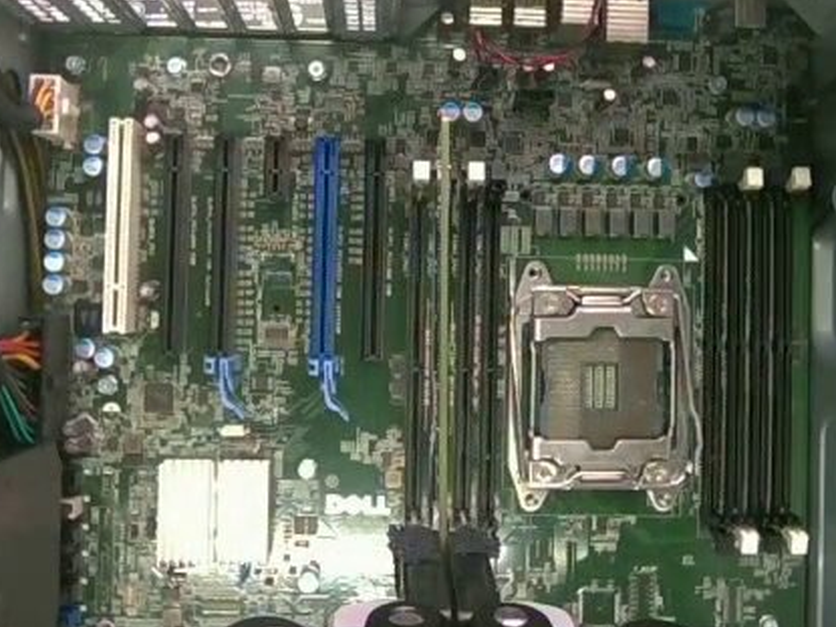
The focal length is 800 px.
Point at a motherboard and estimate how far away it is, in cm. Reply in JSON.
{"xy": [375, 289], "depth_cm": 32.9}
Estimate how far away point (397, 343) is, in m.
0.330
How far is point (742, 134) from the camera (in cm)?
33.9
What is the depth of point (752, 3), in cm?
31.6
